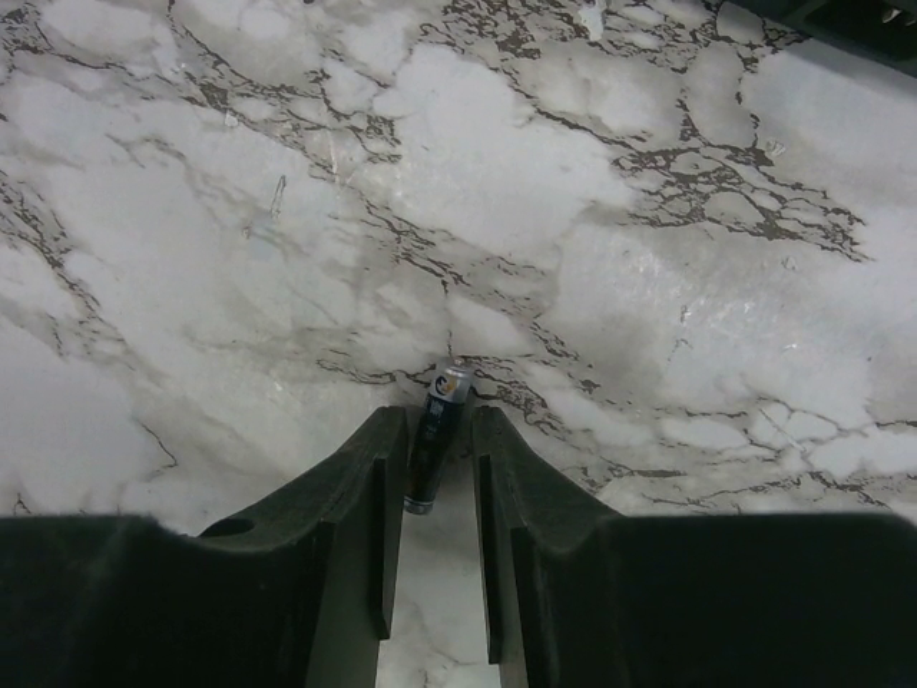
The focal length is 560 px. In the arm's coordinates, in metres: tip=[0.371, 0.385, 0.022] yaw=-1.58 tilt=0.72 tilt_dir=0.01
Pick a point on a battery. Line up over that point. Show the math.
Battery: pixel (450, 386)
Where the gripper would land: (439, 421)
Offset right in the image ≈ 0.003 m
Offset up in the image ≈ 0.010 m
Image right, in the arm's axes = (cos(yaw), sin(yaw)) = (cos(-1.58), sin(-1.58)) = (-0.009, -1.000)
Image up, in the arm's axes = (-sin(yaw), cos(yaw)) = (1.000, -0.009)
Move = offset right · image right + offset up · image up = 0.003 · (-0.009, -1.000) + 0.010 · (1.000, -0.009) = (0.010, -0.003) m
Goal = tip + move = (0.371, 0.385) + (0.010, -0.003) = (0.381, 0.382) m
Length of the move = √(0.010² + (-0.003)²) = 0.010 m
Lined up to begin with (within 0.02 m)? 0.010 < 0.02, so yes
